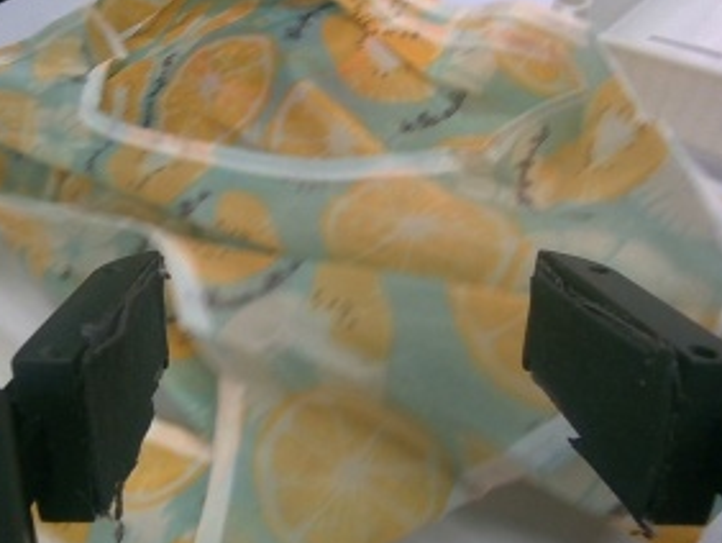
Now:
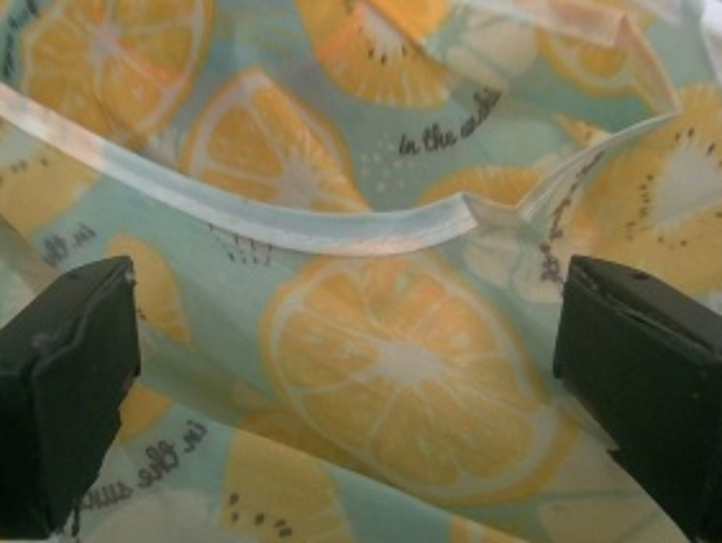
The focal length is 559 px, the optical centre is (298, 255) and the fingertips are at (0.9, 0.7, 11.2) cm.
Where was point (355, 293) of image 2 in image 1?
[382, 198]
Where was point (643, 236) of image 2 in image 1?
[582, 171]
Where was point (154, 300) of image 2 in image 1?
[251, 224]
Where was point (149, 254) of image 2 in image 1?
[246, 198]
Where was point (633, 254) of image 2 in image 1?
[577, 183]
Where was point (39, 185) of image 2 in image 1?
[174, 176]
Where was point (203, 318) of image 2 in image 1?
[284, 228]
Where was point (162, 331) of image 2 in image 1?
[260, 241]
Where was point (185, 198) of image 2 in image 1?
[267, 167]
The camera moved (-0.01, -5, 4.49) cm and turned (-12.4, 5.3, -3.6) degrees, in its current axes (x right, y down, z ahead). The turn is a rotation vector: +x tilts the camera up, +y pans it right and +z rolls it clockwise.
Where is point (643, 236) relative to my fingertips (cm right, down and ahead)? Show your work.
Match in image 1: (582, 171)
Lens distortion: small
Without the rotation = (582, 171) rotated by (12.4, -5.3, 3.6) degrees = (541, 65)
Disparity in y = 65 - 236 = -171 px
Pixels from centre = 65 - 255 = -190 px
Depth = (focal length * move down - pixels from centre * move ahead) / disparity = (559 * (-5) - (-190) * 4.49) / (-171) = (-2795 - (-853.1)) / (-171) = -1941.9 / (-171) = 11.4 cm
Right of the camera = (x - centre x) * depth / focal length = (643 - 298) * 11.4 / 559 = 7.0 cm
Down from the camera = (y - centre y) * depth / focal length = (236 - 255) * 11.4 / 559 = -0.4 cm
From the fingertips = (right, down, depth) - fingertips = (7.0, -0.4, 11.4) - (0.9, 0.7, 11.2) = (6.1, -1.1, 0.2) cm
Between the fingers? no
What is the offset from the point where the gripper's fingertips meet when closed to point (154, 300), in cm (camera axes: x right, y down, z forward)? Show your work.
Match in image 1: (251, 224)
Lens distortion: small
Without the rotation = (251, 224) rotated by (12.4, -5.3, 3.6) degrees = (202, 93)
Disparity in y = 93 - 300 = -207 px
Pixels from centre = 93 - 255 = -162 px
Depth = (focal length * move down - pixels from centre * move ahead) / disparity = (559 * (-5) - (-162) * 4.49) / (-207) = (-2795 - (-727.38)) / (-207) = -2067.62 / (-207) = 10.0 cm
Right of the camera = (x - centre x) * depth / focal length = (154 - 298) * 10.0 / 559 = -2.6 cm
Down from the camera = (y - centre y) * depth / focal length = (300 - 255) * 10.0 / 559 = 0.8 cm
From the fingertips = (right, down, depth) - fingertips = (-2.6, 0.8, 10.0) - (0.9, 0.7, 11.2) = (-3.5, 0.1, -1.2) cm
Between the fingers? maybe
